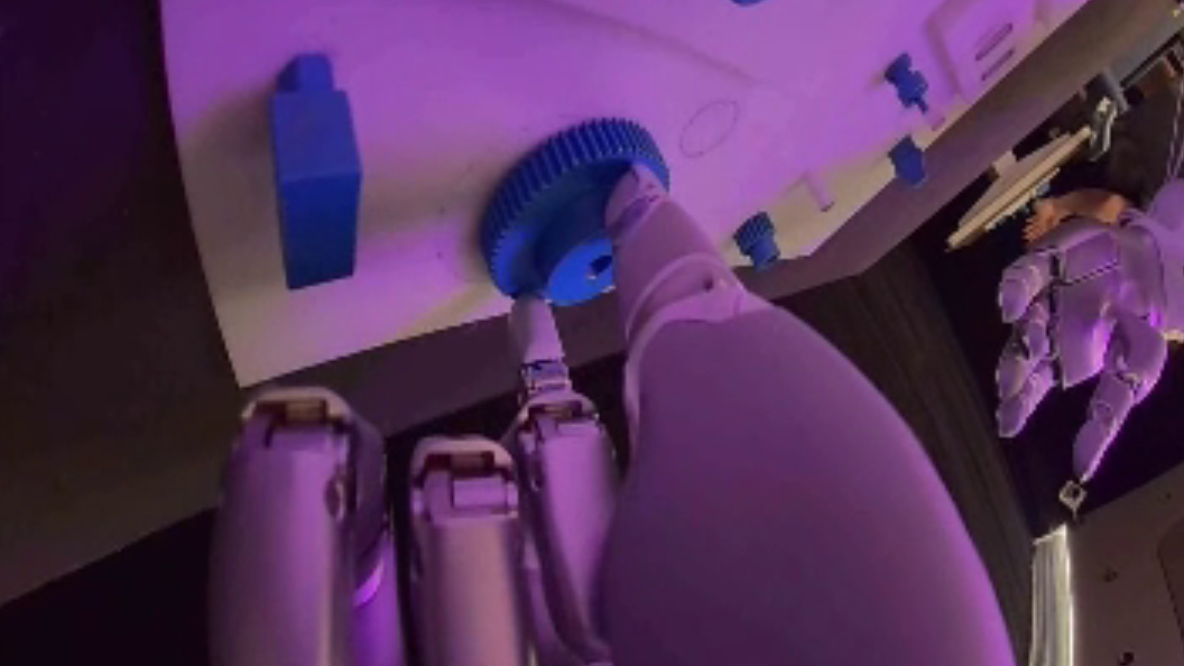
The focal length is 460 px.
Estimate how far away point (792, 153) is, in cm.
18.8
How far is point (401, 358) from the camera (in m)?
0.163
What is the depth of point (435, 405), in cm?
22.2
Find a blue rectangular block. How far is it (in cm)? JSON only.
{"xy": [314, 163], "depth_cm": 5.0}
